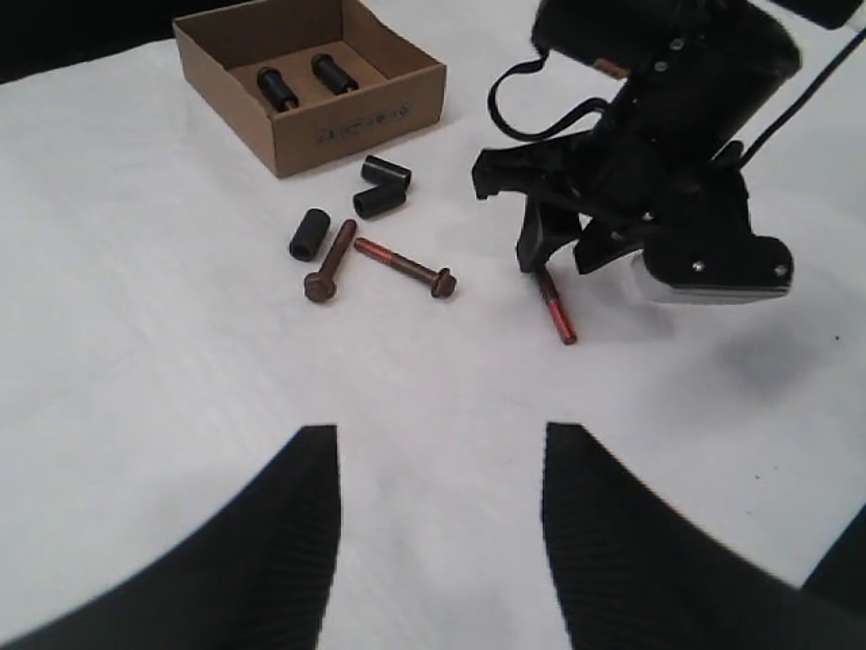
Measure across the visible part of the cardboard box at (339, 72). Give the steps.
True size: about 16.9 cm
Edge pixels: (207, 104), (426, 51)
Apparent size = sqrt((426 - 207)^2 + (104 - 51)^2) = 225 px
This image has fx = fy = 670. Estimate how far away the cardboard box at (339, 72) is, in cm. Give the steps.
Distance from the camera = focal length * true size / apparent size = 670 * 16.9 / 225 = 50.3 cm
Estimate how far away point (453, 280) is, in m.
0.413
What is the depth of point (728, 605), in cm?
6.5
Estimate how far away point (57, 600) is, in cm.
28.1
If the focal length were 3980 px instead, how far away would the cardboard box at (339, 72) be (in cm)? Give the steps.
Distance from the camera = focal length * true size / apparent size = 3980 * 16.9 / 225 = 298.9 cm
